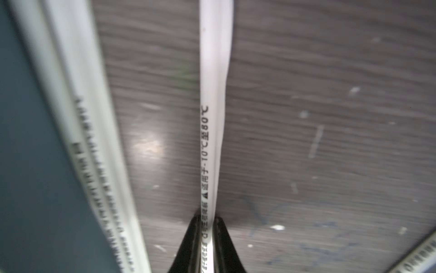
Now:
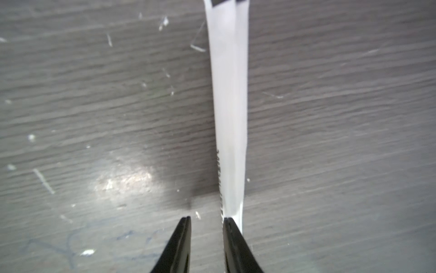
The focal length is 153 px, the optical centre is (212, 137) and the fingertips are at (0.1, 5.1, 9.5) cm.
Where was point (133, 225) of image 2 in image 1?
[341, 217]
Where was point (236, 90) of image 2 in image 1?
out of view
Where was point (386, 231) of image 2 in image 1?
out of view
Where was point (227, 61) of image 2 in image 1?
out of view
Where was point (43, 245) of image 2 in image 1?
[248, 205]
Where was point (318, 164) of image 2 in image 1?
out of view
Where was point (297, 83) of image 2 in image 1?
out of view
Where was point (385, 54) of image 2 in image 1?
out of view
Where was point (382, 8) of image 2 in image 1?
out of view
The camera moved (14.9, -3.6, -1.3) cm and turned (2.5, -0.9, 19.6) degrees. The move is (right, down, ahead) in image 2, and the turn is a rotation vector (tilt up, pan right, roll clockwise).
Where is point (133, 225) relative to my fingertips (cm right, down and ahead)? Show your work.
Match in image 1: (341, 217)
Lens distortion: small
Corrected for the turn = (341, 217) rotated by (-2.5, 0.9, -19.6) degrees = (369, 176)
Shift in x = 369 − 133 = 236 px
Pixels from centre = 369 − 212 = 157 px
Depth = (focal length × move right − pixels from centre × move ahead) / shift = (153 × 14.9 − 157 × (-1.3)) / 236 = (2279.7 − (-204.1)) / 236 = 2483.8 / 236 = 10.5 cm
Right of the camera ≈ -5.4 cm
Down from the camera ≈ 5.6 cm
Offset = (right, down, depth) − fingertips = (-5.4, 5.6, 10.5) − (0.1, 5.1, 9.5) = (-5.5, 0.5, 1.0) cm
Between the fingers? no
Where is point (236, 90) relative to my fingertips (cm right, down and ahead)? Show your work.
Match in image 1: out of view, so can't triangulate
Depth by eye ≈ 8.2 cm
Right of the camera ≈ 1.3 cm
Down from the camera ≈ -2.3 cm
Offset = (right, down, depth) − fingertips = (1.3, -2.3, 8.2) − (0.1, 5.1, 9.5) = (1.2, -7.4, -1.3) cm
Between the fingers? no
